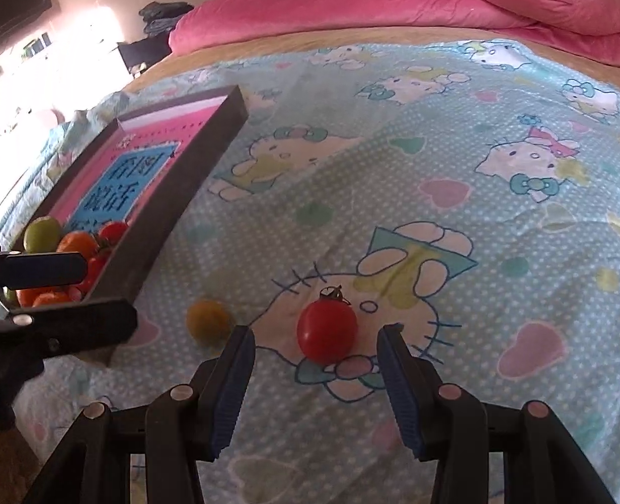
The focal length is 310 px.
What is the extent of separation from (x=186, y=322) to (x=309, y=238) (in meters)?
0.090

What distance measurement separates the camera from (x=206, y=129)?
0.832ft

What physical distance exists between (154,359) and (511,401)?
0.190 m

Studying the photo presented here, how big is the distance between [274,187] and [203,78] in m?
0.368

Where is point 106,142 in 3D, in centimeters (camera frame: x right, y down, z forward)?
(-29.2, -15.6, 35.3)

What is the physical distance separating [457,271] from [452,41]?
0.468m

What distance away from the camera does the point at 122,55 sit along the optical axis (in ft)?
3.868

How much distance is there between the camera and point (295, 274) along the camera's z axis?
0.581 ft

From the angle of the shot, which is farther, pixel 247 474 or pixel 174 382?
pixel 174 382

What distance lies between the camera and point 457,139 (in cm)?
22.3

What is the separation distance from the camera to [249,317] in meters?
0.167

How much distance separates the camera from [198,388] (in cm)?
7.9

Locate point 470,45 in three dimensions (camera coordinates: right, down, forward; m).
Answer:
(0.232, -0.304, 0.333)

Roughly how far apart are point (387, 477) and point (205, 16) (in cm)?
98.8

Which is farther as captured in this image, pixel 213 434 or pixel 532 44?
pixel 532 44

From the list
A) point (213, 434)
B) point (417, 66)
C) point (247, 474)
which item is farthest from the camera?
point (417, 66)

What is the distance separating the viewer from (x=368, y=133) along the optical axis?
0.817ft

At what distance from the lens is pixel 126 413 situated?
0.068 m

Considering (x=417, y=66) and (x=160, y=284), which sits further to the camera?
(x=417, y=66)

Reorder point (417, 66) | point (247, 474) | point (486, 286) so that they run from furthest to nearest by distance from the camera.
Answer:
point (417, 66) → point (486, 286) → point (247, 474)

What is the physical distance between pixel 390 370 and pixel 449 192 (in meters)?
0.140

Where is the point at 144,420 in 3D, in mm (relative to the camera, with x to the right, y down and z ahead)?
(-46, 46, 66)

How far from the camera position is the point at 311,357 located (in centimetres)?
13.6
